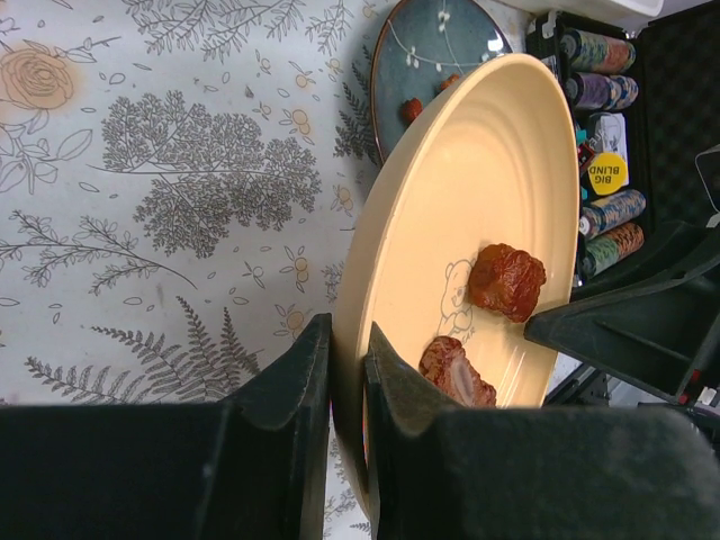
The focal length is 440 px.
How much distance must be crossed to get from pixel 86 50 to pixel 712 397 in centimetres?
35.6

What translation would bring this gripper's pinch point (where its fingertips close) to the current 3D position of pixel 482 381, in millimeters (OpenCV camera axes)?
(64, 33, 60)

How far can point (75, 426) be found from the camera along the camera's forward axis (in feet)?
0.107

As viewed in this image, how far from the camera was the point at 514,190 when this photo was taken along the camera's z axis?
0.739ft

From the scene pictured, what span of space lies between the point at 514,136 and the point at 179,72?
7.03 inches

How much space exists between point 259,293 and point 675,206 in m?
0.592

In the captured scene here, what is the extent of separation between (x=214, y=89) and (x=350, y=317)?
0.196 meters

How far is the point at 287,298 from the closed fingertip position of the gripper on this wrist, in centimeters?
14.1

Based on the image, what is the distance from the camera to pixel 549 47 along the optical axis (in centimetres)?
44.1

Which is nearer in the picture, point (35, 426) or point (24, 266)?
point (35, 426)

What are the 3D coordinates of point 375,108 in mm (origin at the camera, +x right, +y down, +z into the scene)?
(16, -110, 293)

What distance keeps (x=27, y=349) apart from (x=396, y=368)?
0.611 ft

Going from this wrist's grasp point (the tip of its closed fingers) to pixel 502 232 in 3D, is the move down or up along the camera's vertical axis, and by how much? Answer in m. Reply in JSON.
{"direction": "up", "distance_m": 0.039}

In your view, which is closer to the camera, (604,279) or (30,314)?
(30,314)

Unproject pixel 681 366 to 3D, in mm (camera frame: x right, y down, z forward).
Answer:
(171, 48, 226)

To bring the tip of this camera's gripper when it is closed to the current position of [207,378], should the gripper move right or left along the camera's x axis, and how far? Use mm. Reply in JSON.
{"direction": "left", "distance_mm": 81}

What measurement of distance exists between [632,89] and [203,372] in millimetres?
598

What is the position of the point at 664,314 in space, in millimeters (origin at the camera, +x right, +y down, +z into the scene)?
(168, 22, 234)

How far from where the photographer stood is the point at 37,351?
0.654ft

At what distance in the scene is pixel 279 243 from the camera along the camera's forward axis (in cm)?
28.0

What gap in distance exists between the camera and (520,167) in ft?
0.721

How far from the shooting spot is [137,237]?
22.6 cm

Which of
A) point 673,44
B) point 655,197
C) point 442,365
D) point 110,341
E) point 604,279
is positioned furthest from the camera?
point 655,197

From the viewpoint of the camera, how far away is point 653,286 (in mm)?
229

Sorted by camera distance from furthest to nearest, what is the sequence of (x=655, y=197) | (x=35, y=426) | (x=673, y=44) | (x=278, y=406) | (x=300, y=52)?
1. (x=655, y=197)
2. (x=673, y=44)
3. (x=300, y=52)
4. (x=278, y=406)
5. (x=35, y=426)

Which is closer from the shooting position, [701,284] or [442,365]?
[442,365]

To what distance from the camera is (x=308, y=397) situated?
3.20 inches
